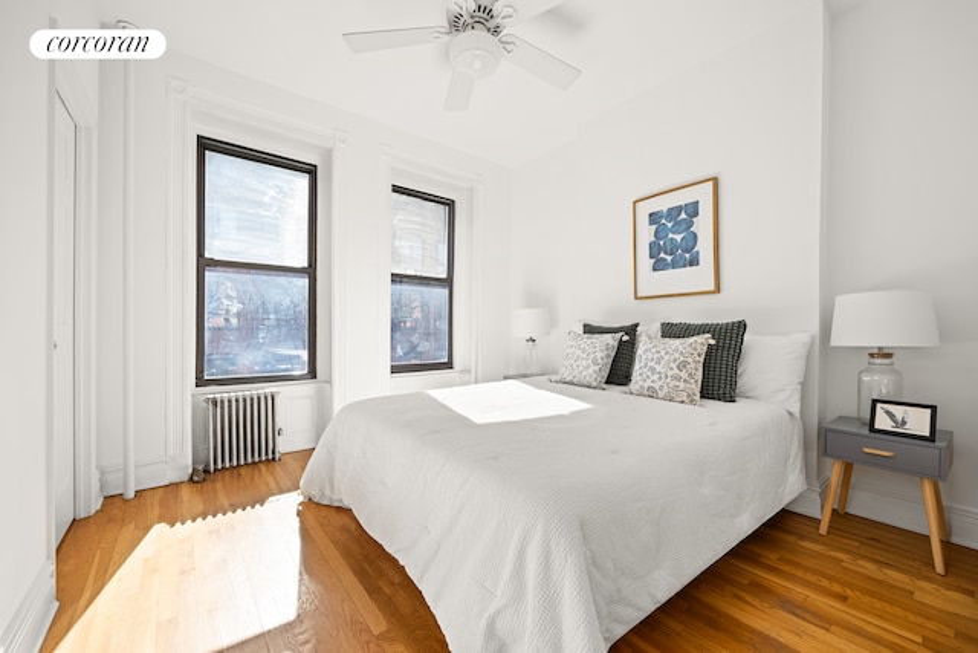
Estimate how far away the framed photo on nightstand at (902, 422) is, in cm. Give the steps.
Edge pixels: (869, 415), (937, 423)
True size ≈ 31.2 cm
Size in pixels = √((937 - 869)² + (423 - 415)²) = 68 px
Focal length ≈ 400 px
Distance from the camera = focal length · true size / size in pixels = 400 · 31.2 / 68 = 183.5 cm
